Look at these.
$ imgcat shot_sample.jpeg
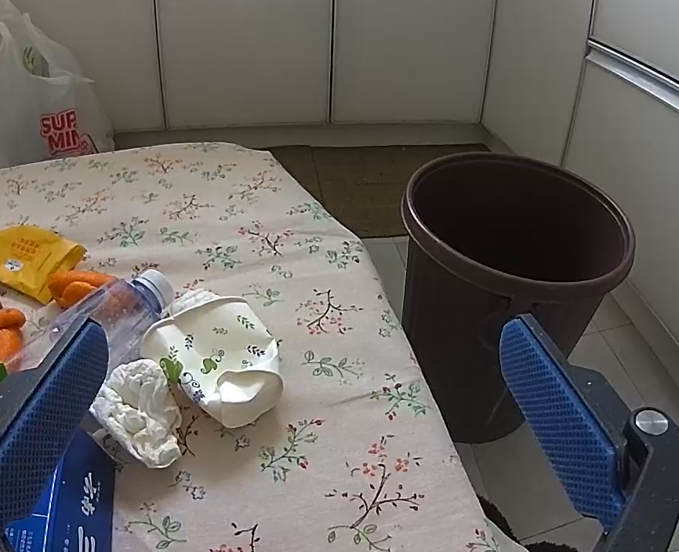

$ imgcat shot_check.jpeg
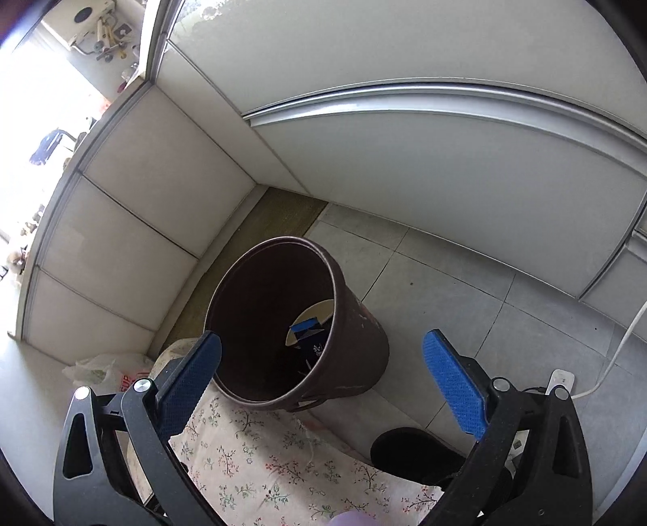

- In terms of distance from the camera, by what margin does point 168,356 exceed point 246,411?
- 14.1 centimeters
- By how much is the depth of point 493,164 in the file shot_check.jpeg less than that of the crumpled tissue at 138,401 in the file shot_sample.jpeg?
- 6.8 centimeters
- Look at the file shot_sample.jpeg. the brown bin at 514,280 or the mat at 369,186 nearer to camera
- the brown bin
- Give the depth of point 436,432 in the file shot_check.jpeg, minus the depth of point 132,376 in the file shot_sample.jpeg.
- 7.1 centimeters
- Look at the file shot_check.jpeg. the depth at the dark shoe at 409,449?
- 32.8 centimeters
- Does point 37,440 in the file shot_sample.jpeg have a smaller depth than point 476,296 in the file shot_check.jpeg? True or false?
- true
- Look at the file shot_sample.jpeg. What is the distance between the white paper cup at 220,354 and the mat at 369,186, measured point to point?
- 82.0 centimeters
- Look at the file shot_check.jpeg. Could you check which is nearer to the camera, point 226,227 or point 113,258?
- point 113,258
